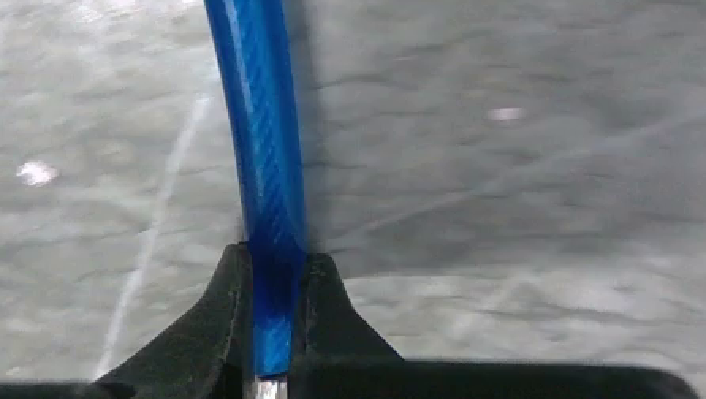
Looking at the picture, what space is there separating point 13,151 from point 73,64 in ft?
0.095

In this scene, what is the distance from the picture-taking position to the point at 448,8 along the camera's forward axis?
112 millimetres

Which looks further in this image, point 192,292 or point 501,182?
point 192,292

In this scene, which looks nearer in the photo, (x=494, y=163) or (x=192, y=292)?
(x=494, y=163)

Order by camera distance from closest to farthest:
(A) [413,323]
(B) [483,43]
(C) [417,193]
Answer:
(B) [483,43], (C) [417,193], (A) [413,323]

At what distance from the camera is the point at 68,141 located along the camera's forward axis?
0.138 meters

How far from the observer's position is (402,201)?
13.9 cm

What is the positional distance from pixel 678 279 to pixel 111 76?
4.75 inches

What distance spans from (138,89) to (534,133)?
7.4 centimetres

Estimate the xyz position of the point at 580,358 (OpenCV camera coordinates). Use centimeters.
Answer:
(5.3, 3.7, 16.4)

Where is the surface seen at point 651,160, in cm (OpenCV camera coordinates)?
(5.4, -0.7, 12.7)

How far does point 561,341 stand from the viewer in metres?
0.161

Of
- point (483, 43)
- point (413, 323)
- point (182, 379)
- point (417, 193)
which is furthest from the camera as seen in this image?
point (413, 323)

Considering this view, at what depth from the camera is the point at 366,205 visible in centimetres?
14.1

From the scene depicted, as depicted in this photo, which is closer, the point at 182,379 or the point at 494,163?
the point at 182,379

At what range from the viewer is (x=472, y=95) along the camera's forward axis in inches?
4.82

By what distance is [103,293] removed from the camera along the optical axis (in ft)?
0.549

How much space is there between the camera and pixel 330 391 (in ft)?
0.112

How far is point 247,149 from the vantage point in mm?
123

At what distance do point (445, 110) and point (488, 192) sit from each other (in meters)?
0.021

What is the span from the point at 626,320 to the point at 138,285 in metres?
0.112

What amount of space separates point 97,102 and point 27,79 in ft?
0.046

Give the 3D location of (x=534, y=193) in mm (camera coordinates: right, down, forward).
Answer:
(35, -1, 135)
